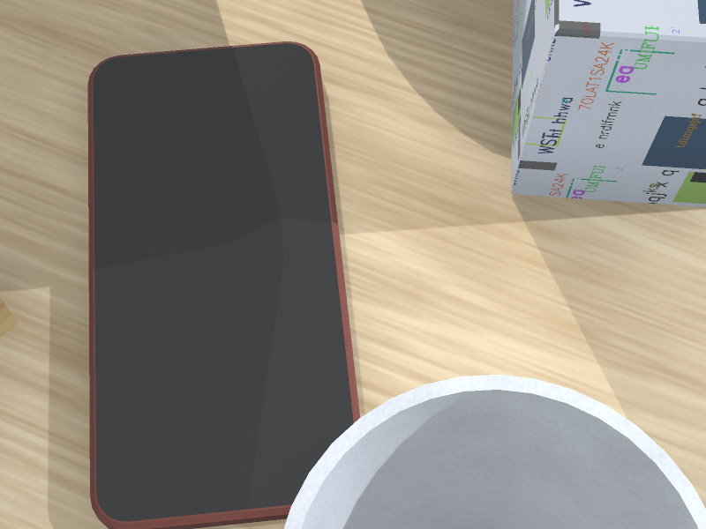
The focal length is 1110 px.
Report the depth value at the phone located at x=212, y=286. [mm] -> About 309 millimetres from the camera.
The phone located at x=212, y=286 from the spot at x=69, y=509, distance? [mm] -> My estimate is 70 millimetres.
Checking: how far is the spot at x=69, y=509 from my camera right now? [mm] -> That's 290 millimetres.
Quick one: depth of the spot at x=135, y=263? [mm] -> The depth is 312 millimetres.
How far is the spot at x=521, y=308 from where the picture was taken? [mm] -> Somewhere near 316 millimetres.
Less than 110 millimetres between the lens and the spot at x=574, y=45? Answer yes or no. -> no
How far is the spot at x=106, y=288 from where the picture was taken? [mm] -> About 308 millimetres from the camera.
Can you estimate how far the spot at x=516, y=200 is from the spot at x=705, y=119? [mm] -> About 63 millimetres apart.
